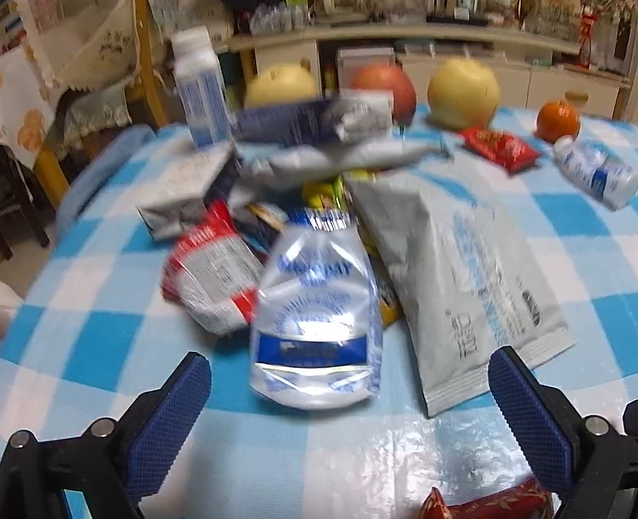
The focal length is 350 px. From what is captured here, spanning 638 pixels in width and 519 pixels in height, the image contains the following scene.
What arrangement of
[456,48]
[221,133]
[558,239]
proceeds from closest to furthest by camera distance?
[558,239] < [221,133] < [456,48]

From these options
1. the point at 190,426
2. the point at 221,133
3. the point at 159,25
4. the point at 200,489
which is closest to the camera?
the point at 190,426

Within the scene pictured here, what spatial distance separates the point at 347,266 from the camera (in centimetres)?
15.9

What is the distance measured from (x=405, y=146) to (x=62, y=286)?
0.942ft

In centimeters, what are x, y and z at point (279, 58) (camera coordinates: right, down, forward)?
(-16.3, -75.7, 114.5)

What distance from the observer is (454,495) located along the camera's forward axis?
0.357 ft

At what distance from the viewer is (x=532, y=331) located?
0.146 m

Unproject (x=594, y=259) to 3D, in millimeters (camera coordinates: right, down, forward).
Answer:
(189, 0, 182)

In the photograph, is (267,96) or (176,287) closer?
(176,287)

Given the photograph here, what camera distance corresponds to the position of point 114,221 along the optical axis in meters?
0.286

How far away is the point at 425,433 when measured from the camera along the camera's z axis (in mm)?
131

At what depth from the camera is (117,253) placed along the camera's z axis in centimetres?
25.0

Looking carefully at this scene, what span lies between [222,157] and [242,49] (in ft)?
3.828

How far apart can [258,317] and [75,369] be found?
141 millimetres

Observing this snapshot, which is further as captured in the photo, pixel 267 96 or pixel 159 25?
pixel 159 25

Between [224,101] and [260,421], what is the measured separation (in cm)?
30.9

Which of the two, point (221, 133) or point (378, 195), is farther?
point (221, 133)

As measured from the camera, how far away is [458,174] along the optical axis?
185mm

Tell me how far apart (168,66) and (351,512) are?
1.596 metres

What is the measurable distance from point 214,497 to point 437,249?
0.152 meters

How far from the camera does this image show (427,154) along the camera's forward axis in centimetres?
19.9

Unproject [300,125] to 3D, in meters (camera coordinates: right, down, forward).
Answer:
(-0.013, -0.083, 0.203)

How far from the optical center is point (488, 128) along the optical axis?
1.088 ft
